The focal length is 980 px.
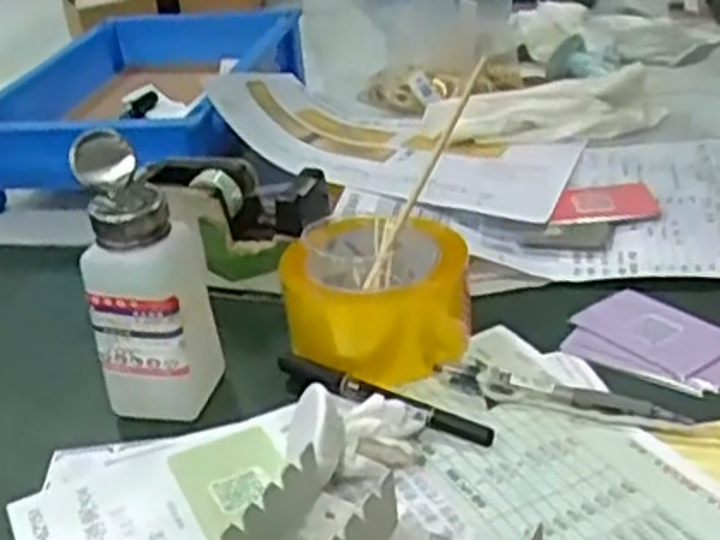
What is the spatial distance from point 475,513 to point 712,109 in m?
0.502

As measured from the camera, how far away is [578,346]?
0.560 m

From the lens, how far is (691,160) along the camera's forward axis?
73.5cm

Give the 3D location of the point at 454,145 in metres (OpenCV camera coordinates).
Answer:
(0.077, -0.102, 0.799)

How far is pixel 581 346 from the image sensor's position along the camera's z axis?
559 mm

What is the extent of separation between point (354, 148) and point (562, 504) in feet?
1.357

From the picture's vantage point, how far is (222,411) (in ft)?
1.814

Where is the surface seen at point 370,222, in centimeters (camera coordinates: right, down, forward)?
(0.6, -2.8, 57.7)

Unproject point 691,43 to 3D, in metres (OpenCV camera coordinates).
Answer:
(0.307, -0.209, 0.902)

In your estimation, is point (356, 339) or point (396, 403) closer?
point (396, 403)

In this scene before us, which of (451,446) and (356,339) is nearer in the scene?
(451,446)

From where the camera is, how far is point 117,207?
0.498 m

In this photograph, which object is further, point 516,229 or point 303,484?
point 516,229

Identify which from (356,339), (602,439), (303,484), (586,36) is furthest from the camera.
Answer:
(586,36)

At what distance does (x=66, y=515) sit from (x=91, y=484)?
0.080 ft

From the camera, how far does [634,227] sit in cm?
65.3

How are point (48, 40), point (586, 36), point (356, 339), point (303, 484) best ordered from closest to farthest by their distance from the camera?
point (303, 484)
point (356, 339)
point (586, 36)
point (48, 40)

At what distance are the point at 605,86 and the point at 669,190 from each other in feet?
0.426

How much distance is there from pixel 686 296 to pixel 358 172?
258 mm

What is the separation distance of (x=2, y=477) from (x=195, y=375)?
4.34 inches

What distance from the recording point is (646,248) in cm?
63.0

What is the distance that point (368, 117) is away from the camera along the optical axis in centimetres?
88.4

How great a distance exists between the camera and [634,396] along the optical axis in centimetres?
50.7
